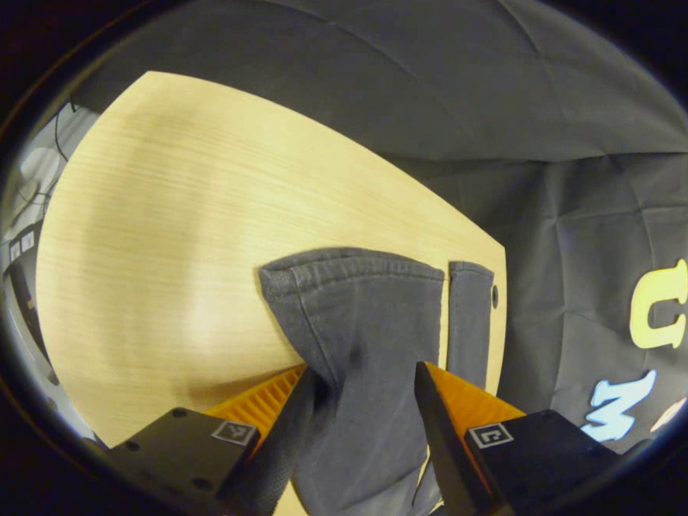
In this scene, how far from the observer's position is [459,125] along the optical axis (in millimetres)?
759

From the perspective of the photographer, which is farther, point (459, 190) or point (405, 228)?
point (459, 190)

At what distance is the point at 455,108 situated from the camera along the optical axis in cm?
67.1

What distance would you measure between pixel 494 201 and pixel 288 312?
1110mm

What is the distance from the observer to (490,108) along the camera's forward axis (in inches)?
24.51

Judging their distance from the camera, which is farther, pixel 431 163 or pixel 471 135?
pixel 431 163

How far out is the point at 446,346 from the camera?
297 millimetres

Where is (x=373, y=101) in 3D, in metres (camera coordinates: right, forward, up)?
(0.087, 0.694, 0.613)

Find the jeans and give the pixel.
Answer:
(352,443)

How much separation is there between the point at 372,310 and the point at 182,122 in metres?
0.207

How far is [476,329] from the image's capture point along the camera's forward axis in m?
0.373

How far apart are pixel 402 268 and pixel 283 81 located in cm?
78.7

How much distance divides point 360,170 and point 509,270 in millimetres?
870

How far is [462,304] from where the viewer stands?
33.2cm

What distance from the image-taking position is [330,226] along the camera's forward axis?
0.183 metres

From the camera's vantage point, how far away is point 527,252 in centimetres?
77.6

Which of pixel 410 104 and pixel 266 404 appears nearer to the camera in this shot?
pixel 266 404

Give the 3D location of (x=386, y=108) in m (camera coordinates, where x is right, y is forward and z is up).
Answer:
(0.135, 0.723, 0.606)
